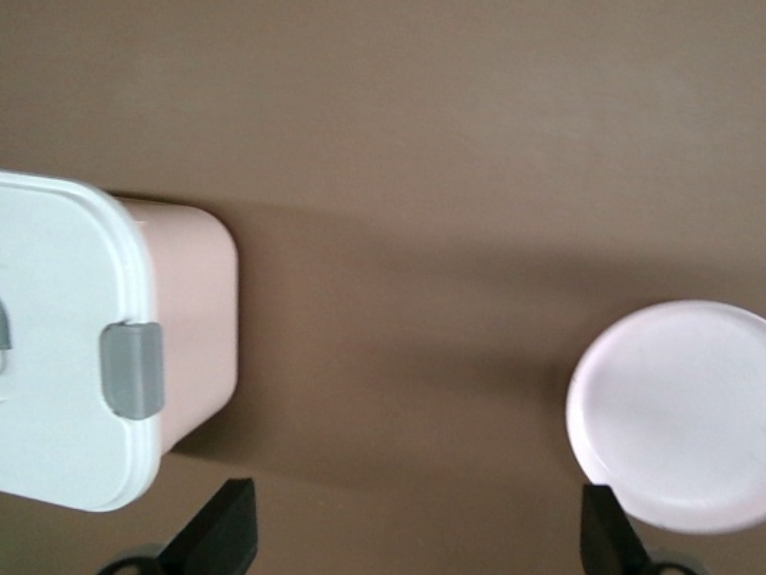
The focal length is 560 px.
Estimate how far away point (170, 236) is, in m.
0.402
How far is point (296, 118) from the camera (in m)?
0.468
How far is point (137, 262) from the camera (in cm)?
34.6
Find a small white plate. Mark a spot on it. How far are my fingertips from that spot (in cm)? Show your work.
Where the fingertips would meet: pixel (423, 496), depth ≈ 16.4 cm
Small white plate: pixel (697, 410), depth ≈ 43.2 cm
Ahead = object depth - fingertip depth = 43.2 - 16.4 = 26.8 cm
Right of the fingertips ≈ 19.6 cm
Down from the fingertips ≈ 3.1 cm
Straight-line distance = sqrt(ahead^2 + right^2 + down^2) = sqrt(26.8^2 + 19.6^2 + 3.1^2) = 33.3 cm
